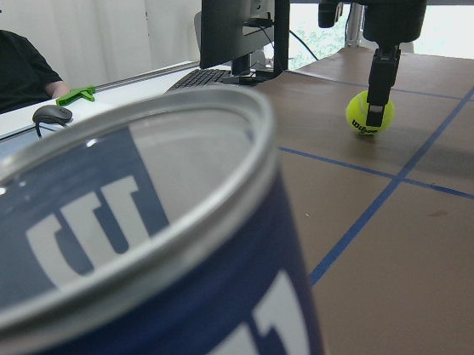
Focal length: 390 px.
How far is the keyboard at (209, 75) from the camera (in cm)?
133.1
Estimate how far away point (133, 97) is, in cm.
125.1
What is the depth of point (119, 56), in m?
2.382
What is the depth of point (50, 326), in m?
0.079
